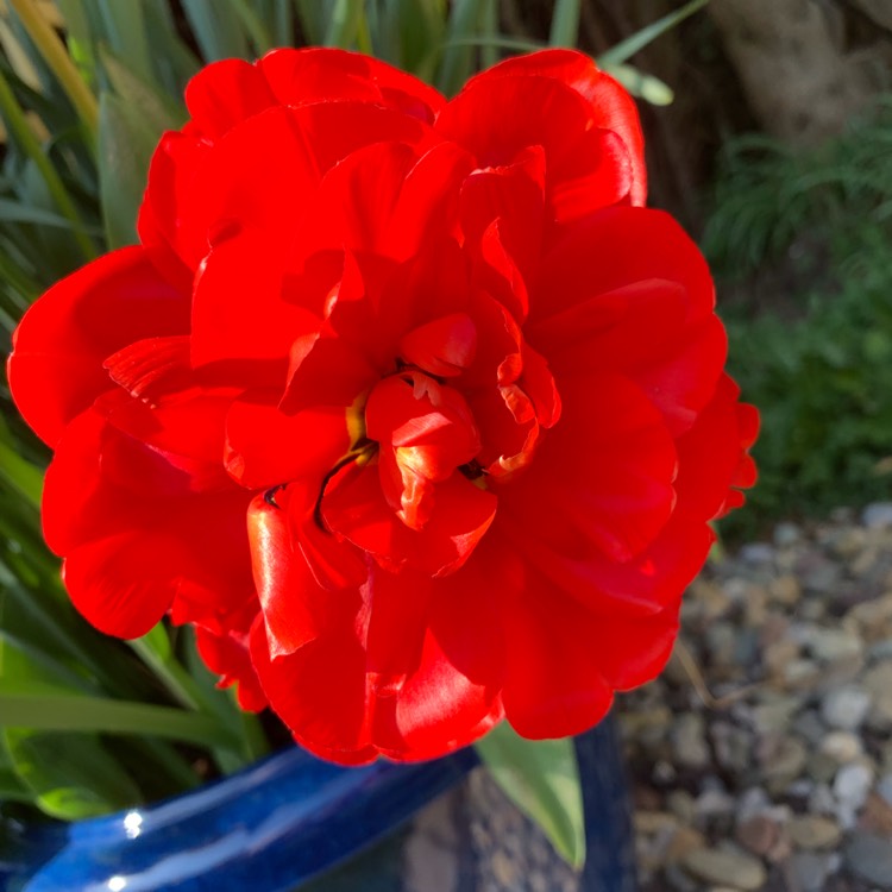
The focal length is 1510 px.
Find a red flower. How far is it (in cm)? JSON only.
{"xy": [390, 401], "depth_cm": 24.2}
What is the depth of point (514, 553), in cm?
25.8
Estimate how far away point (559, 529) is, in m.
0.251
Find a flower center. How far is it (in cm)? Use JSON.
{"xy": [419, 440], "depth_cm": 23.3}
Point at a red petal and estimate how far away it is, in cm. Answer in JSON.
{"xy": [288, 163], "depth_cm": 23.8}
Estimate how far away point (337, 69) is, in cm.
25.1
